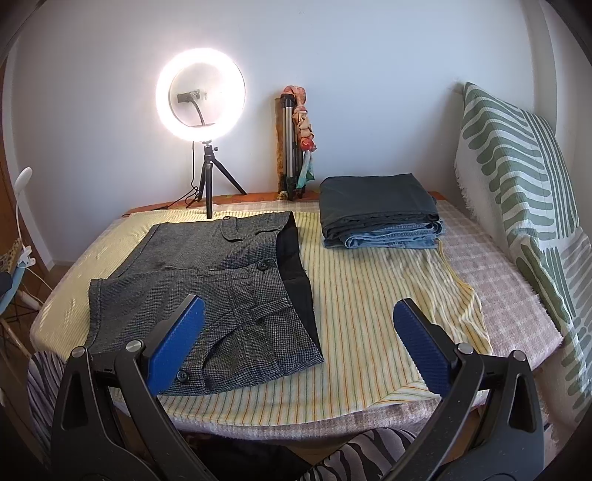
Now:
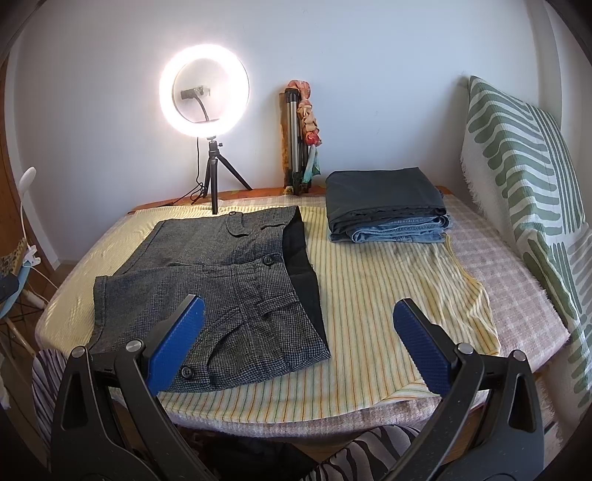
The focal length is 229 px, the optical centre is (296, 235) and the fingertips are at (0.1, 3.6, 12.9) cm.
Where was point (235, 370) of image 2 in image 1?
[230, 374]
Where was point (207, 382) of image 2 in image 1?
[202, 386]
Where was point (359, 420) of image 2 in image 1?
[352, 423]
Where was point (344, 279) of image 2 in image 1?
[337, 285]
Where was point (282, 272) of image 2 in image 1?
[276, 277]
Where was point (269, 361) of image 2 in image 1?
[263, 365]
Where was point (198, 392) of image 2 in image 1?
[193, 395]
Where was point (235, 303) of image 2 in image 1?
[229, 307]
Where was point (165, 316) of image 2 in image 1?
[163, 318]
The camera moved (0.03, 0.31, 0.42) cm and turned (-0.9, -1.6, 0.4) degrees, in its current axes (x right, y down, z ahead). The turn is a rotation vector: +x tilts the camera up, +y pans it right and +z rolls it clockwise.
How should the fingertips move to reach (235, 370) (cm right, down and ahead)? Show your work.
Same point in image 1: (230, 374)
Lens distortion: too large to triangulate
Depth ≈ 21.1 cm
Right of the camera ≈ -6.6 cm
Down from the camera ≈ 14.7 cm
From the fingertips = (right, down, depth) - fingertips = (-6.6, 14.7, 21.1) - (0.1, 3.6, 12.9) = (-6.7, 11.1, 8.2) cm
Between the fingers? no
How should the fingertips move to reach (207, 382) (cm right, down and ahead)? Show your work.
Same point in image 1: (202, 386)
Lens distortion: too large to triangulate
Depth ≈ 20.0 cm
Right of the camera ≈ -9.9 cm
Down from the camera ≈ 16.2 cm
From the fingertips = (right, down, depth) - fingertips = (-9.9, 16.2, 20.0) - (0.1, 3.6, 12.9) = (-10.0, 12.6, 7.1) cm
Between the fingers? no
